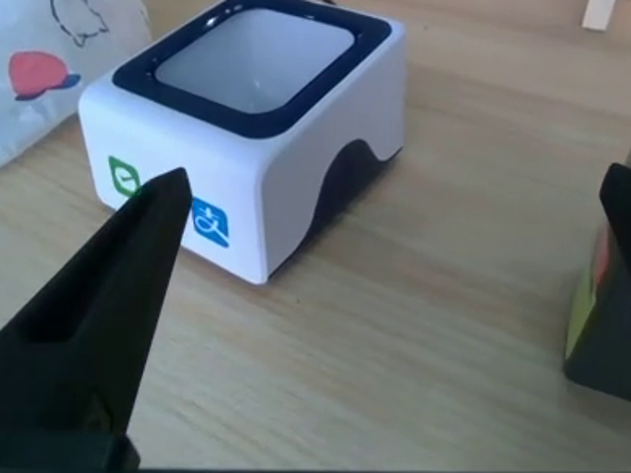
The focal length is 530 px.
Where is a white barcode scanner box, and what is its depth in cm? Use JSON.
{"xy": [291, 148], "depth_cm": 18.8}
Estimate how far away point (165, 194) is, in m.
0.111
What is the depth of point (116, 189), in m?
0.223
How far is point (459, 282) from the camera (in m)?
0.226
